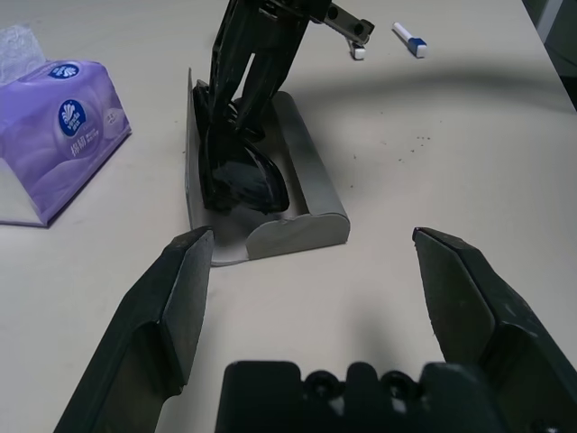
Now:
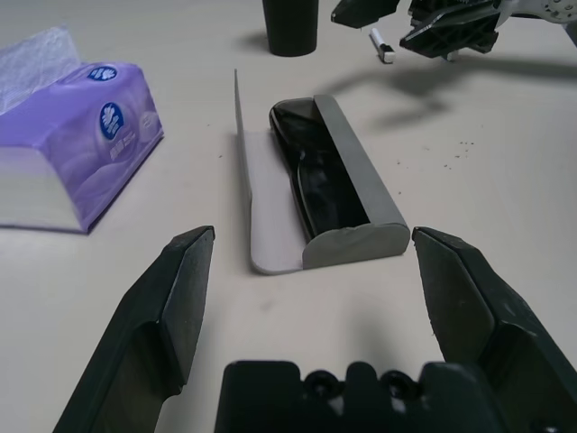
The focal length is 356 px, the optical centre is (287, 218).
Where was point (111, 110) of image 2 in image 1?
[71, 107]
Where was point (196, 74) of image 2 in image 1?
[170, 71]
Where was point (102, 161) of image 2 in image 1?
[62, 156]
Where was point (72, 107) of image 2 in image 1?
[30, 104]
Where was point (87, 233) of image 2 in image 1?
[47, 226]
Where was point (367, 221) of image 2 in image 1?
[306, 212]
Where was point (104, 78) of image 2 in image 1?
[65, 75]
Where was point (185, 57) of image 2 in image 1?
[162, 54]
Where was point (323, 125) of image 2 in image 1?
[280, 121]
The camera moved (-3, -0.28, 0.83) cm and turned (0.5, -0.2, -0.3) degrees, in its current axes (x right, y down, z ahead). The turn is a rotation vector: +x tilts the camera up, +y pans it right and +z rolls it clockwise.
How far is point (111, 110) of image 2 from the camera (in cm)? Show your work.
In image 1: (71, 107)
Lens distortion: small
Corrected for the turn = (71, 107) rotated by (-0.5, 0.2, 0.3) degrees = (74, 110)
Disparity in x = 74 - 111 = -37 px
Pixels from centre = 74 - 287 = -213 px
Depth = (focal length * move right - pixels from centre * move ahead) / disparity = (356 * (-3) - (-213) * 0.83) / (-37) = (-1068 - (-176.79)) / (-37) = -891.21 / (-37) = 24.1 cm
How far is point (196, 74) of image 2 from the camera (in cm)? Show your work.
In image 1: (170, 71)
Lens distortion: small
Corrected for the turn = (170, 71) rotated by (-0.5, 0.2, 0.3) degrees = (173, 74)
Disparity in x = 173 - 196 = -23 px
Pixels from centre = 173 - 287 = -114 px
Depth = (focal length * move right - pixels from centre * move ahead) / disparity = (356 * (-3) - (-114) * 0.83) / (-23) = (-1068 - (-94.62)) / (-23) = -973.38 / (-23) = 42.3 cm
